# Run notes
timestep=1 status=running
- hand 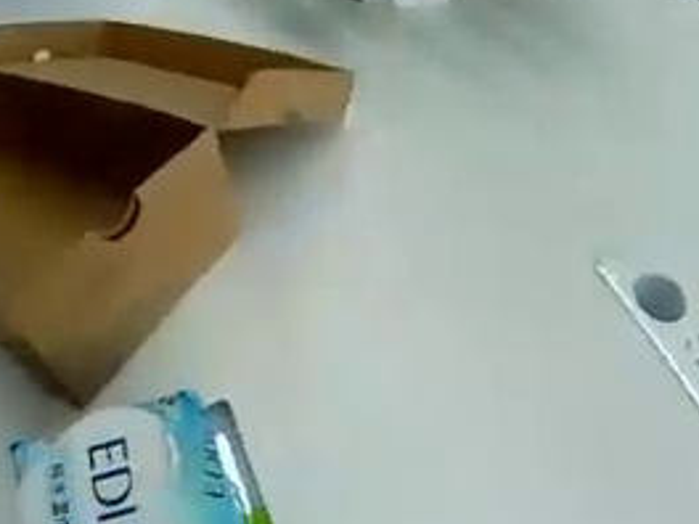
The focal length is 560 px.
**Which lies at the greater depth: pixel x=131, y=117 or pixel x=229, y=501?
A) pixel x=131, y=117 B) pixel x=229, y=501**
A

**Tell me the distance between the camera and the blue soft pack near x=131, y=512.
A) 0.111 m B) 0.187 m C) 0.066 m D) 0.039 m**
B

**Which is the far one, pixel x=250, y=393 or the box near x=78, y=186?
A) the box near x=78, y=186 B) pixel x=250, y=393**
A

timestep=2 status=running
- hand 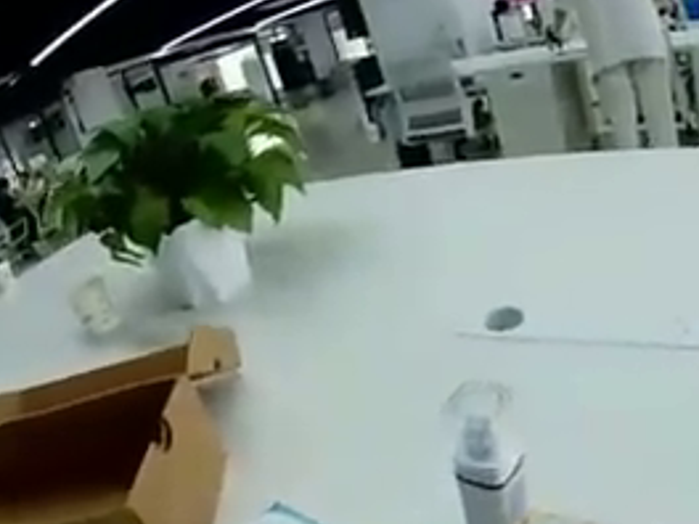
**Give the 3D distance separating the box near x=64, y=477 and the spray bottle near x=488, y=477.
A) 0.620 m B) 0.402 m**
B

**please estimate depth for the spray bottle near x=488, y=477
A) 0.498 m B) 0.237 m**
B

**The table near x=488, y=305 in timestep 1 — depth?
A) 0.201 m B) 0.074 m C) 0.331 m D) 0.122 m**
C

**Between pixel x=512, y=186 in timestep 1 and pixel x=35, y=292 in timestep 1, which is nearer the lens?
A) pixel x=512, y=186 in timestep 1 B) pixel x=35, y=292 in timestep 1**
B

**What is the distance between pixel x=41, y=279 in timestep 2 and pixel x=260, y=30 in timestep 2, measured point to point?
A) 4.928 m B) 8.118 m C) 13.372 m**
A

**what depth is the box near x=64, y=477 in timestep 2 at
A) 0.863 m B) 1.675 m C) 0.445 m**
C

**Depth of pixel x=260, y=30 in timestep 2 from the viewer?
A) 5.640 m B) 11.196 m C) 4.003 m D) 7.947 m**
A

